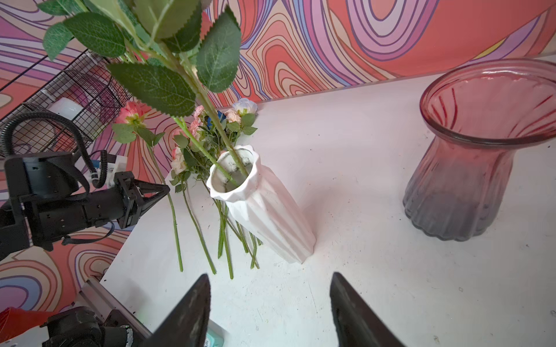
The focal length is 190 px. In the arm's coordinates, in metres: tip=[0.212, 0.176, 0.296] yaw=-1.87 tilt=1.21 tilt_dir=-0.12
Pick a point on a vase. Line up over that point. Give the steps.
Vase: pixel (489, 105)
Going straight down, the gripper lands at: (344, 327)
Error right in the picture ≈ 0.206 m
Error up in the picture ≈ 0.154 m
Picture right, in the arm's axes = (cos(yaw), sin(yaw)) = (cos(-1.87), sin(-1.87)) = (-0.295, -0.956)
Picture up, in the arm's axes = (-sin(yaw), cos(yaw)) = (0.956, -0.295)
Move = error right × picture right + error up × picture up = 0.206 × (-0.295, -0.956) + 0.154 × (0.956, -0.295) = (0.086, -0.242) m
New position = tip + move = (0.212, 0.176) + (0.086, -0.242) = (0.298, -0.066) m
Distance to move = √(0.086² + (-0.242)²) = 0.257 m
Lined up before the move (within 0.02 m)? 0.257 ≥ 0.02, so no
